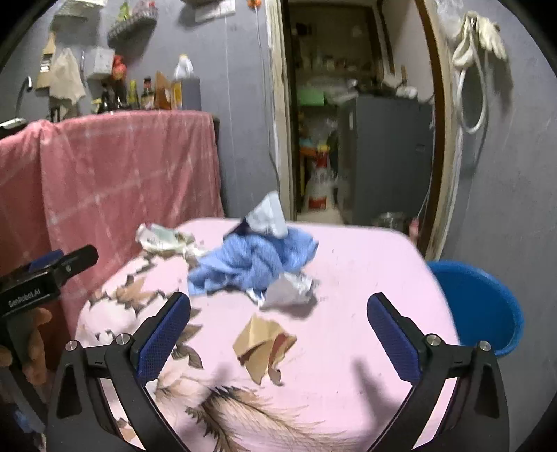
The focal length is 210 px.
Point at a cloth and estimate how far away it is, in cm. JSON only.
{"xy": [250, 261], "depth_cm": 22.0}
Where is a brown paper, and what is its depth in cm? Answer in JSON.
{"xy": [261, 344], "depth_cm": 15.0}
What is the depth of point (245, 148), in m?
0.744
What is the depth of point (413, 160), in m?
0.983
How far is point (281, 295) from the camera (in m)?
0.192
